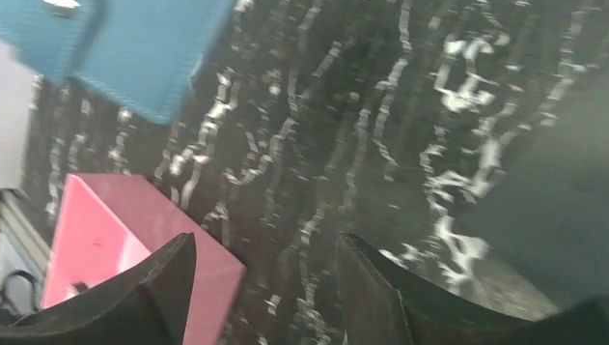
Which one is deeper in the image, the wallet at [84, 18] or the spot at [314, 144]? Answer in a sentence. Of the spot at [314, 144] and the wallet at [84, 18], the more distant from the viewpoint is the spot at [314, 144].
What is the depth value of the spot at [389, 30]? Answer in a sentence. The distance between the lens and the spot at [389, 30] is 26.8 cm.
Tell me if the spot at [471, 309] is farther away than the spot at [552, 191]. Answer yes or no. no
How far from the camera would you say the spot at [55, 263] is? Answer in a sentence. The depth of the spot at [55, 263] is 37.5 cm.
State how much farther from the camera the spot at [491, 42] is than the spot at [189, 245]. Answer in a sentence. With the spot at [189, 245] set to zero depth, the spot at [491, 42] sits at 10.2 cm.
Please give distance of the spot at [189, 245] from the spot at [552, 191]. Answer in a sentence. A straight line from the spot at [189, 245] to the spot at [552, 191] would be 16.0 cm long.
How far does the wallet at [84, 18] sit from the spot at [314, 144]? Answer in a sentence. A straight line from the spot at [314, 144] to the wallet at [84, 18] would be 18.0 cm long.
